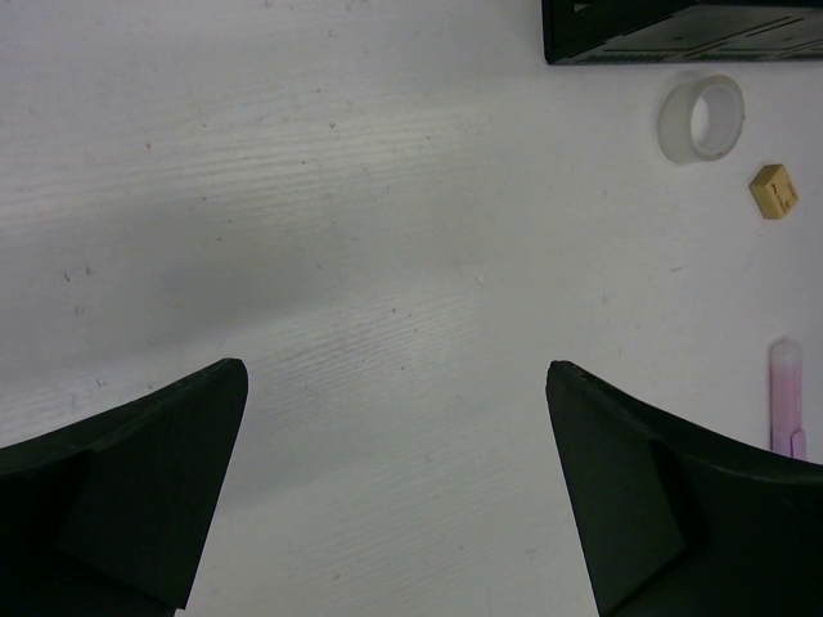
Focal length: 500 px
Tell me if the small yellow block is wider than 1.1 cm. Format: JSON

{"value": true}

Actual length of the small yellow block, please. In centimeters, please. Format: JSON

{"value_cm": 3.7}

